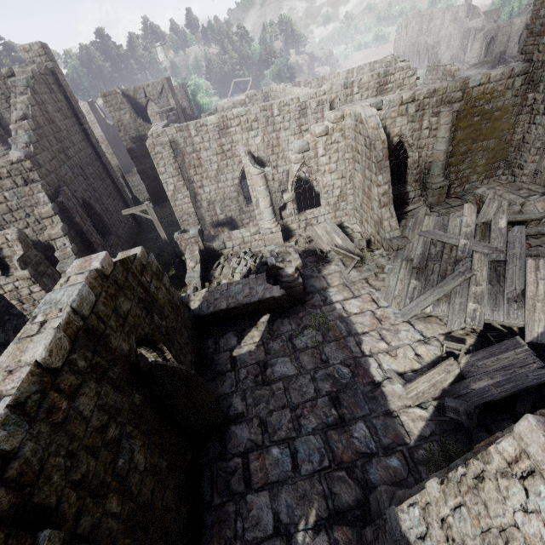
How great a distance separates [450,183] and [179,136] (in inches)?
648

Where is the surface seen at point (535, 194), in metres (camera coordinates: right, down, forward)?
(14.55, -4.32, 15.09)

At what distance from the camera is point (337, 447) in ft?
24.4

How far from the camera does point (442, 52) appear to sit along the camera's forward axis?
255 feet

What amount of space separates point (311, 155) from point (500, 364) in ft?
38.3

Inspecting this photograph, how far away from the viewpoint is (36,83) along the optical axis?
609 inches

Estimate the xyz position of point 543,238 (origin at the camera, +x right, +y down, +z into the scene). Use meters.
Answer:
(12.15, -1.51, 12.20)

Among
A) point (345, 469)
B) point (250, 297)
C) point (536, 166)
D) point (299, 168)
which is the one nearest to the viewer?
point (345, 469)

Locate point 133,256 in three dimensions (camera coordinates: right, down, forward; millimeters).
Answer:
(-3848, -435, 7531)

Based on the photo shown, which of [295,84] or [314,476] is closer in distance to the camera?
[314,476]

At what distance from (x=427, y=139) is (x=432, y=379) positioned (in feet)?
42.3

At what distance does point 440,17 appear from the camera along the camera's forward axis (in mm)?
73438

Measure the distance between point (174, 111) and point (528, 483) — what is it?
105 feet

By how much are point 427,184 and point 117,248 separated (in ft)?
66.8

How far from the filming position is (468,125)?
1470 centimetres

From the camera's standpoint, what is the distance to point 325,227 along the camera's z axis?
49.4ft

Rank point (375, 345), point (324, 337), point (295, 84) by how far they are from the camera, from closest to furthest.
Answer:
point (375, 345) → point (324, 337) → point (295, 84)

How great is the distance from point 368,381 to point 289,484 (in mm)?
3684

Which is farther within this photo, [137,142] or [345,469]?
[137,142]

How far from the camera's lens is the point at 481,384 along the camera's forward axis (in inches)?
298

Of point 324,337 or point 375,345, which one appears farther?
point 324,337

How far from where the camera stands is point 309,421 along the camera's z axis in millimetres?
8102

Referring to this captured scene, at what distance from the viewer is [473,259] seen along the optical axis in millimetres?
10375
